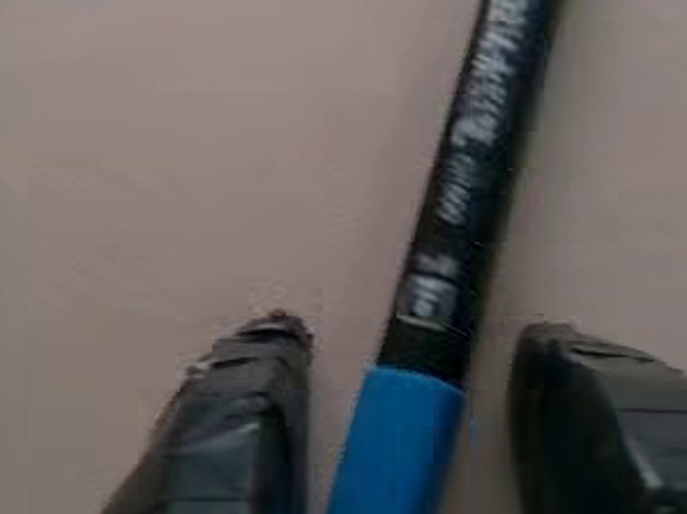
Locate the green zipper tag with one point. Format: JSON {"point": null}
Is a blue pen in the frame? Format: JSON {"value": true}
